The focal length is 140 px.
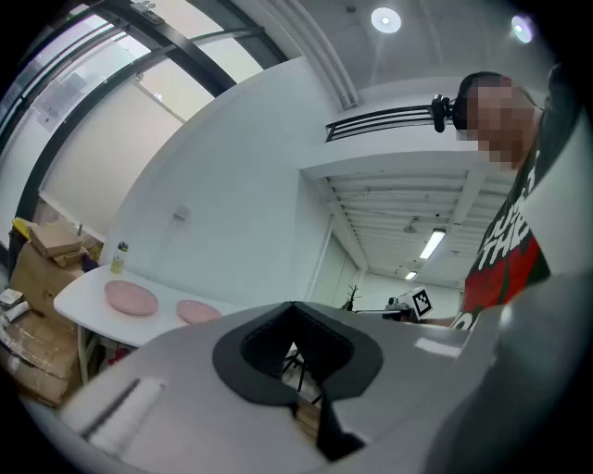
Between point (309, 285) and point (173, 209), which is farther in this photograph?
point (309, 285)

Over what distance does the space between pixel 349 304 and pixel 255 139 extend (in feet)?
12.123

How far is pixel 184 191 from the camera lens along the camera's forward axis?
2.580ft

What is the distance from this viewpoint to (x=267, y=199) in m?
1.336

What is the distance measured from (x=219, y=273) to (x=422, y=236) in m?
3.357

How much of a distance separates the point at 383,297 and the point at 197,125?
5.908m

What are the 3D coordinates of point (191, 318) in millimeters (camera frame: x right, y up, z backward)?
(-499, -409, -537)

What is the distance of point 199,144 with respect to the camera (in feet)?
2.602

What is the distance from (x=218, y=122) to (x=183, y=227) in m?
0.851

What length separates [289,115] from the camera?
1.402 m

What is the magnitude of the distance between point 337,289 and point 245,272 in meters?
3.090

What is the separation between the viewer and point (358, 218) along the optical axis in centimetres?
260.3

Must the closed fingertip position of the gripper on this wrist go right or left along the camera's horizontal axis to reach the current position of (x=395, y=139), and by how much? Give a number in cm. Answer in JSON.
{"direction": "right", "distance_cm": 97.1}

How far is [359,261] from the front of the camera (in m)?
4.360

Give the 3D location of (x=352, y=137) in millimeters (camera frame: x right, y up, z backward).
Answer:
(683, 1128, -1355)

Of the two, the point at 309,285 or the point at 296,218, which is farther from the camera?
the point at 309,285

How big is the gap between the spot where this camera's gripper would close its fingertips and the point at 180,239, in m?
1.035

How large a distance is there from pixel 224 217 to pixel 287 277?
1.053 meters

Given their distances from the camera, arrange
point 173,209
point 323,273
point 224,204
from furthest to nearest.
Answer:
point 323,273 → point 224,204 → point 173,209

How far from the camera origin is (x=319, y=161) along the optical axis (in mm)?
1504

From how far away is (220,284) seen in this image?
1.044 meters

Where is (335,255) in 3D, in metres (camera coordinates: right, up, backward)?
(0.993, -0.493, -3.173)

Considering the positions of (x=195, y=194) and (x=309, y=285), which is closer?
(x=195, y=194)

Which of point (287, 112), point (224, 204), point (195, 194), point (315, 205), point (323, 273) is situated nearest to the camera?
point (195, 194)

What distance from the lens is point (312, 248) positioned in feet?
6.807

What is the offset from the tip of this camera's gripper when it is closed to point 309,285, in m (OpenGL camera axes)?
(0.251, -0.742, -2.002)

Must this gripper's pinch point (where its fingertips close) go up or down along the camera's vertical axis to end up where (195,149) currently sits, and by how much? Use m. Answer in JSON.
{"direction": "up", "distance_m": 0.660}
